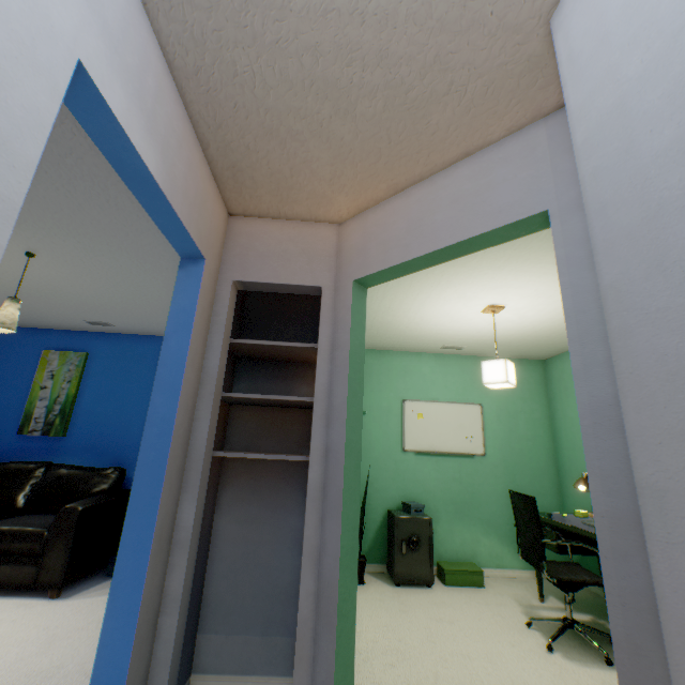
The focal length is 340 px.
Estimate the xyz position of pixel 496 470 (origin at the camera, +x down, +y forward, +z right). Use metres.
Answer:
(1.52, 4.08, 1.83)

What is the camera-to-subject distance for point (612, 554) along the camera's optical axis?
875 mm

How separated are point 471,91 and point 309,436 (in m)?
1.92

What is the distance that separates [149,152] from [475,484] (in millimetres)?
4301

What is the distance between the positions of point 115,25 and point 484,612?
4.11 m

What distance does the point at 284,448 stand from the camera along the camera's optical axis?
2.18 m

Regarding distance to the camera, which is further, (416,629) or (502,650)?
(416,629)

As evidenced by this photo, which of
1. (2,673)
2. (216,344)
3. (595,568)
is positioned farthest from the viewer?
(595,568)

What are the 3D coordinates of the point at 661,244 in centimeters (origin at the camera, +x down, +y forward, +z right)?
(-18, 62, 58)

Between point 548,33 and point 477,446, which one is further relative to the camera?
point 477,446

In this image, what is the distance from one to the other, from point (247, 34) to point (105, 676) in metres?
2.19

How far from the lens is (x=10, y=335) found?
13.9 feet

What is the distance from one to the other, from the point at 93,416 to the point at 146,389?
2.09 ft

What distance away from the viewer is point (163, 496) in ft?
4.48

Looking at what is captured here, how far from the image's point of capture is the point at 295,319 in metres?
2.43

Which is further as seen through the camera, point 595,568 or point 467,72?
point 595,568

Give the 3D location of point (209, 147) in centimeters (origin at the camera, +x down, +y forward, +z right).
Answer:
(-86, 151, -59)

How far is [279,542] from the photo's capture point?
6.64ft

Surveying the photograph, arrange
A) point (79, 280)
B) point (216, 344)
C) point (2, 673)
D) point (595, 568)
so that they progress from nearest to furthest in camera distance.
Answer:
point (216, 344) < point (2, 673) < point (79, 280) < point (595, 568)

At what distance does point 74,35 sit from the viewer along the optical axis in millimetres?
780

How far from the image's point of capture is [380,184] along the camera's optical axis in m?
1.67

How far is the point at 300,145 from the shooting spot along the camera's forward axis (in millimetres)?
1478

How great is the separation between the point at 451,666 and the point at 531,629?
3.11 feet
